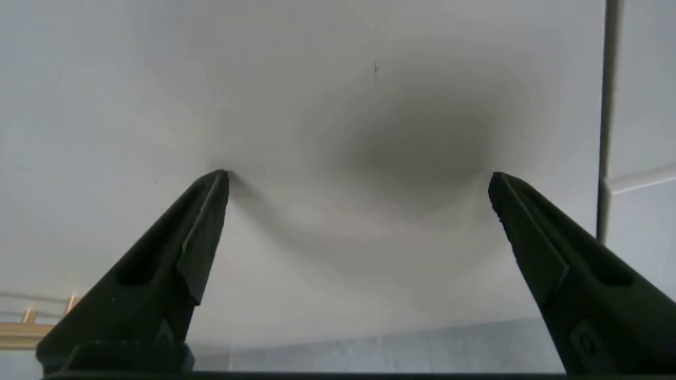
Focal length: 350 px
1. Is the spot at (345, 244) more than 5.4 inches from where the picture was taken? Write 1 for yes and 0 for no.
1
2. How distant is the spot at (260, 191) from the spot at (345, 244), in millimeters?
55
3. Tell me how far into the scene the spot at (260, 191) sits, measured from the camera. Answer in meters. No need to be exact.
0.14
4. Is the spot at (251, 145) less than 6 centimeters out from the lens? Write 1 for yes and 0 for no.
0
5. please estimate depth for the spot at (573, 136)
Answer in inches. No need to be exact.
5
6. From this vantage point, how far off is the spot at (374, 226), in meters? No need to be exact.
0.16
